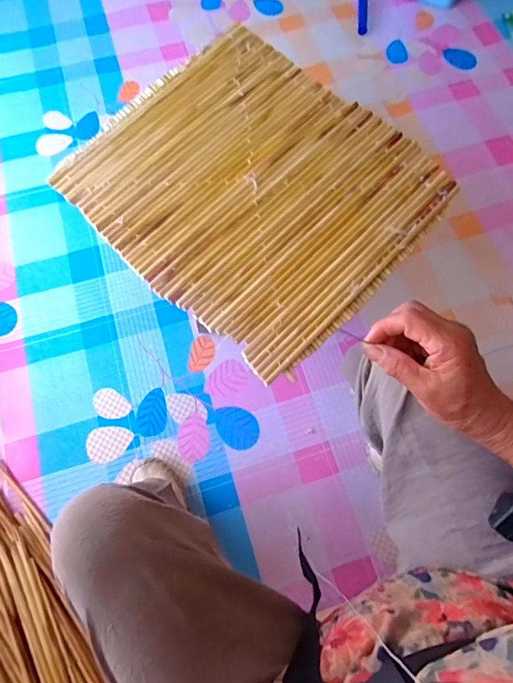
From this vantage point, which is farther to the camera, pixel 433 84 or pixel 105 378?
pixel 433 84

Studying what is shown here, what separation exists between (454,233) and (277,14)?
0.738m

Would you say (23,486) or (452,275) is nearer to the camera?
(23,486)

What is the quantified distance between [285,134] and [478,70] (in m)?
0.684

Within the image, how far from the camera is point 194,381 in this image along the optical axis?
0.831 metres

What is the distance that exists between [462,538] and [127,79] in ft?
3.726

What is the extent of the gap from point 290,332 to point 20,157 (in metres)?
0.805

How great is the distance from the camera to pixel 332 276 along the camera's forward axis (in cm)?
60.8

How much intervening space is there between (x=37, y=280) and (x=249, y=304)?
1.720 feet

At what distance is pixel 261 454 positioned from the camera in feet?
2.559

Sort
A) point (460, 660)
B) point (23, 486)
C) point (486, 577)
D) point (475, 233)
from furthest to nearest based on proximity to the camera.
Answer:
point (475, 233)
point (23, 486)
point (486, 577)
point (460, 660)

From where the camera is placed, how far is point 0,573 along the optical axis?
70.0cm

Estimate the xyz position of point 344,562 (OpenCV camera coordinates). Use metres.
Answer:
(0.143, 0.361, 0.721)

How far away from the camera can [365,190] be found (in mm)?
650

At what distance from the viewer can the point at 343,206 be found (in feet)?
2.121

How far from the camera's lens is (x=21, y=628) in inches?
26.31

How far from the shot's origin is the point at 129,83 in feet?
3.396

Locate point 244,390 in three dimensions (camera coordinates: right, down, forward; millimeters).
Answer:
(-22, 90, 823)

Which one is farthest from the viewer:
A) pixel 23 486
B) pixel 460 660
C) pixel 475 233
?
pixel 475 233

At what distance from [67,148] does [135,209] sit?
1.584 ft

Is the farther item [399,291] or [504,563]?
[399,291]

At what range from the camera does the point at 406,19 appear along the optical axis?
109.9 centimetres

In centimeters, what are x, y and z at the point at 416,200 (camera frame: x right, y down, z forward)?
(23.5, -20.6, 64.8)
